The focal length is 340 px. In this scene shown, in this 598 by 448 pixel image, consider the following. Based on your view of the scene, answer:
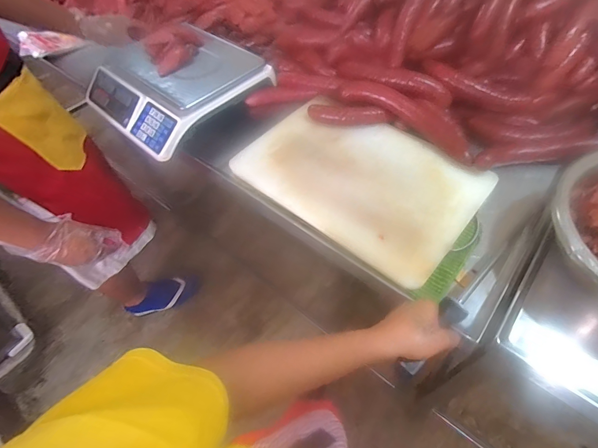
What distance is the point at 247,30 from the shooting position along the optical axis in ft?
3.130

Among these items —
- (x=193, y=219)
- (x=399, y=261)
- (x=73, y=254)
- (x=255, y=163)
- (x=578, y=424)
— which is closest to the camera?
(x=399, y=261)

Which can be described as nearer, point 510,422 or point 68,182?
point 68,182

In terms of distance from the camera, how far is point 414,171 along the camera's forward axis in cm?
62.1

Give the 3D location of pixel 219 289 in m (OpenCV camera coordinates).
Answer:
(-0.340, 0.287, 1.493)

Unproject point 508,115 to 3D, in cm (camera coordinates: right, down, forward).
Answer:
(42.8, -22.1, 65.2)

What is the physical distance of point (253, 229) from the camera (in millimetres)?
1547

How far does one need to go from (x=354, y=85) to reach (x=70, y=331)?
151.7 centimetres

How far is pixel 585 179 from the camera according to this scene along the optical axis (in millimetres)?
482

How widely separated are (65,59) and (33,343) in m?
1.104

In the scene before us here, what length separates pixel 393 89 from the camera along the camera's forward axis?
0.676 meters

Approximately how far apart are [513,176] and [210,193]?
4.356 feet

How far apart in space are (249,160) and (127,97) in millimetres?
333

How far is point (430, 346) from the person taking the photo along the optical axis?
1.211 feet

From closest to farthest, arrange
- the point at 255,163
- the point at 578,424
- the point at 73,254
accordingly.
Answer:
the point at 255,163, the point at 73,254, the point at 578,424

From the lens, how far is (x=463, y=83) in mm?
640

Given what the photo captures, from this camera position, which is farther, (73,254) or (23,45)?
(23,45)

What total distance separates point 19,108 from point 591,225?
1.038m

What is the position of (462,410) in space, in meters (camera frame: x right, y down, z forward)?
(0.580, 0.657, 1.140)

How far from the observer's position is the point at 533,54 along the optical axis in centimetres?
61.8

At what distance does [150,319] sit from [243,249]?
0.481 metres

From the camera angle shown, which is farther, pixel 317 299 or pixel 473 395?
pixel 317 299

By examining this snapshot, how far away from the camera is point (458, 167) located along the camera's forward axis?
2.004 feet
